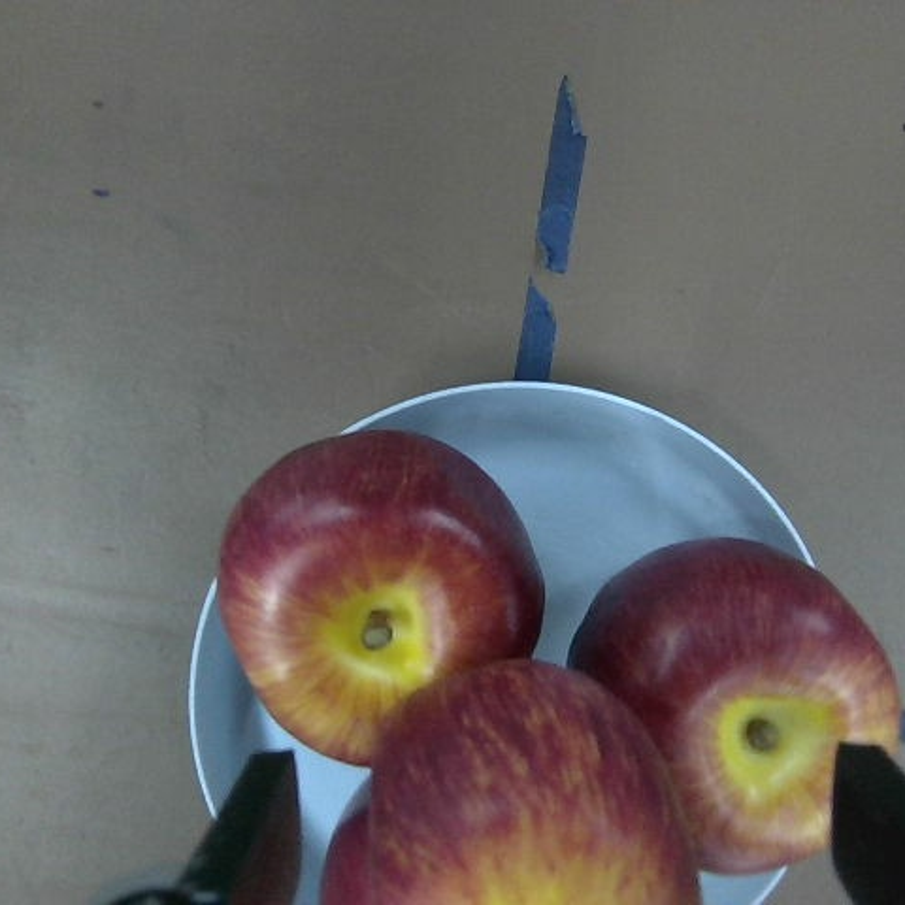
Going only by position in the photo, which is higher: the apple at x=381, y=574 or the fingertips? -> The apple at x=381, y=574 is higher in the photo.
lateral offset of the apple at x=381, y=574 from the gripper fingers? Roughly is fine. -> The lateral offset of the apple at x=381, y=574 from the gripper fingertips is 4 cm to the left.
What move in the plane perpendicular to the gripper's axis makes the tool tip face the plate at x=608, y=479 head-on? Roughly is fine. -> Relative to where the gripper currently aims, the plate lies 2 cm to the right and 4 cm up.
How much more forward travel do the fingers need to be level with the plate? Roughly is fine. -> The fingertips would draw level with the plate after a forward move of 9 cm.
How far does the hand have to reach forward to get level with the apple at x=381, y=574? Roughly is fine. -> The along-axis distance from the fingertips to the apple at x=381, y=574 works out to 3 cm.
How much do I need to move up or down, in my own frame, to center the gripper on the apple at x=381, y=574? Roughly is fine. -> Seen from the wrist camera, the apple at x=381, y=574 sits off the gripper axis vertically, at 3 cm up.
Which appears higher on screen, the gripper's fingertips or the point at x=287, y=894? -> The gripper's fingertips are higher in the image.
